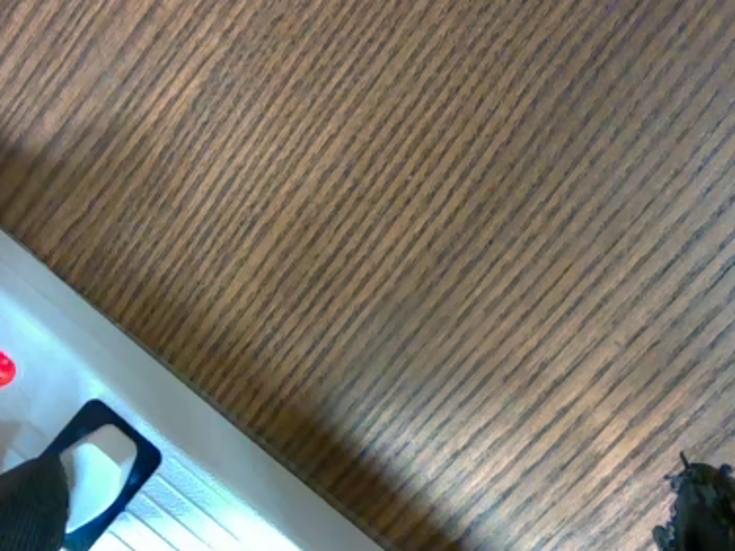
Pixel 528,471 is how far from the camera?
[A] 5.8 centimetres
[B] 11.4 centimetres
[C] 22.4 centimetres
[B]
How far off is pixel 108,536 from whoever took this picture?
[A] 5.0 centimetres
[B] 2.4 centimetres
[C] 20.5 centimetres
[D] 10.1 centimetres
[D]
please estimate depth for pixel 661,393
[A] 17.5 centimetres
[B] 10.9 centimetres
[B]
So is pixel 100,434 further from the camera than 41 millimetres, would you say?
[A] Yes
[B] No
[A]
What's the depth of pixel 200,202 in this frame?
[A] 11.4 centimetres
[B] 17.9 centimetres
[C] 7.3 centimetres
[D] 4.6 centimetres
[A]
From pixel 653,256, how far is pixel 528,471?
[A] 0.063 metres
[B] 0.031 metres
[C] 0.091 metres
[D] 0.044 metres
[D]
